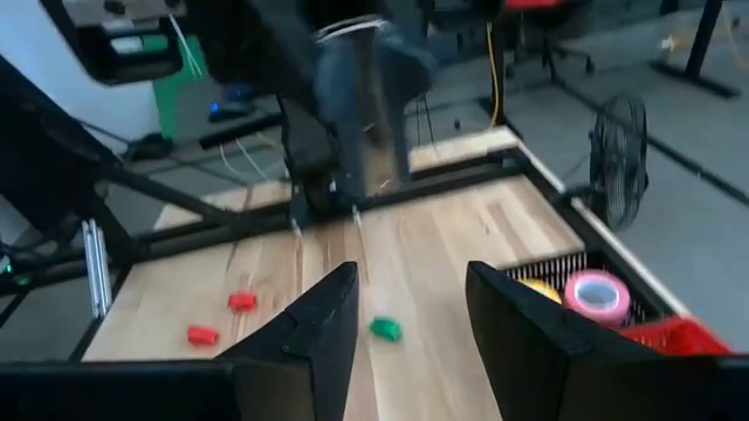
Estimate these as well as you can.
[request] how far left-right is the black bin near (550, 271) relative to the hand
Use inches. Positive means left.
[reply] -8
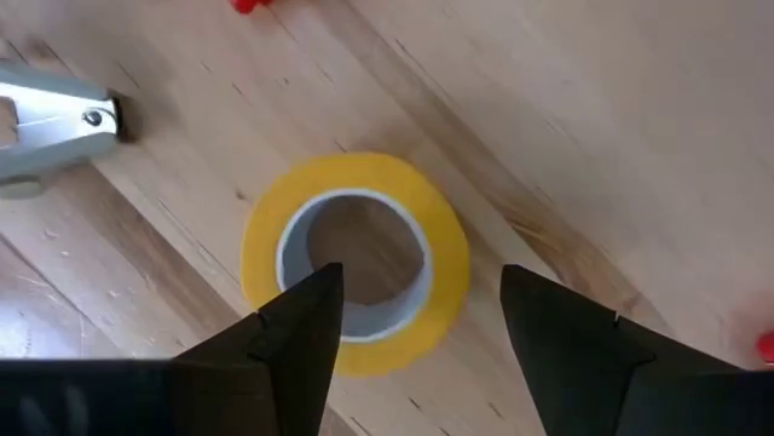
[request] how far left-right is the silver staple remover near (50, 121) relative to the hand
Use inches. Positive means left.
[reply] 4
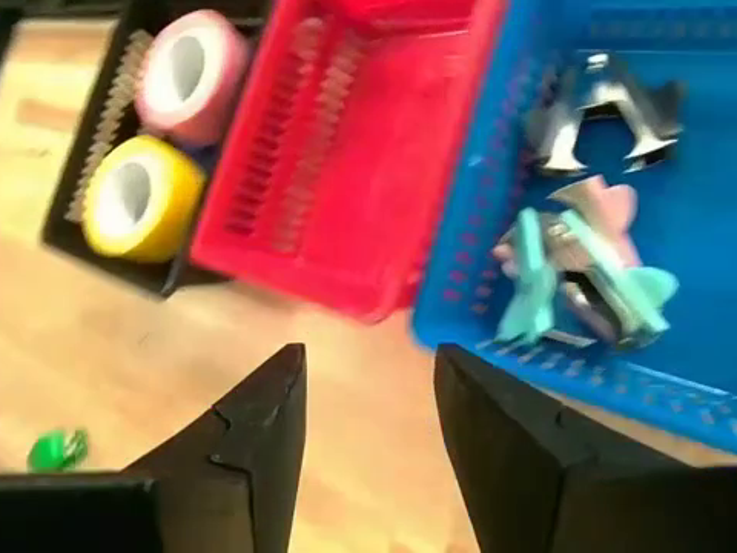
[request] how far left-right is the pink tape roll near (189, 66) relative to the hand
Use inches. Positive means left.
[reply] 3
